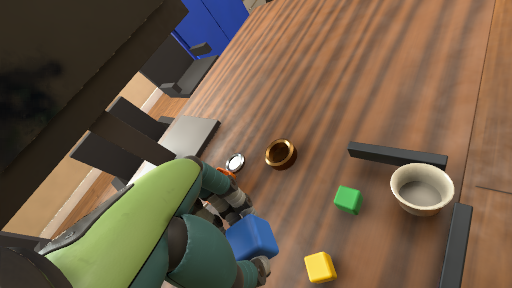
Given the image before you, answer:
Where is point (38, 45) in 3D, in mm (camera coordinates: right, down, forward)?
(-409, -185, 383)

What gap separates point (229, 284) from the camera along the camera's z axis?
0.336 feet

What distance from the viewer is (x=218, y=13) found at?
2.222 meters

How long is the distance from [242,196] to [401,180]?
0.800 ft

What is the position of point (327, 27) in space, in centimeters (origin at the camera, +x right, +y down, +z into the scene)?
(21.9, -35.7, 62.3)

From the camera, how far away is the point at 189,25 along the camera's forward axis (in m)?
2.014

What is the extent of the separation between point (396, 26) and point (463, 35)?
0.136 meters

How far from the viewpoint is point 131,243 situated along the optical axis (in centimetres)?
6.9

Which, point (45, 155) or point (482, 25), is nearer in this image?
point (482, 25)

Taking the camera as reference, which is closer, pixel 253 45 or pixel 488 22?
pixel 488 22

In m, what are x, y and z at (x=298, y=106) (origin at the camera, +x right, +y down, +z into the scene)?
(0.106, -0.094, 0.507)

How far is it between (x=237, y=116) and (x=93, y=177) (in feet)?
11.119

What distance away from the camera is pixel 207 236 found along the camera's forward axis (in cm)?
9.3

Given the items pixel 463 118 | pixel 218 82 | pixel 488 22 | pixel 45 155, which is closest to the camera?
pixel 463 118

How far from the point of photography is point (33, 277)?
1.86 inches

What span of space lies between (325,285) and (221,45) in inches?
97.15

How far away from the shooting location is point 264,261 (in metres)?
0.156

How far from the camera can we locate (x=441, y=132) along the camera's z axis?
0.312 m

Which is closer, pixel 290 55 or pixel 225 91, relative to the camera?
pixel 290 55

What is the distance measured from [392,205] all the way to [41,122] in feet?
2.115

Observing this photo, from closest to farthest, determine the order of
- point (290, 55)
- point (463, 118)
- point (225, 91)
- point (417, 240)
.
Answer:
1. point (417, 240)
2. point (463, 118)
3. point (290, 55)
4. point (225, 91)

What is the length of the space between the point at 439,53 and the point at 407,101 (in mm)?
120

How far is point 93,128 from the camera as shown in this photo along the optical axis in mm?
487
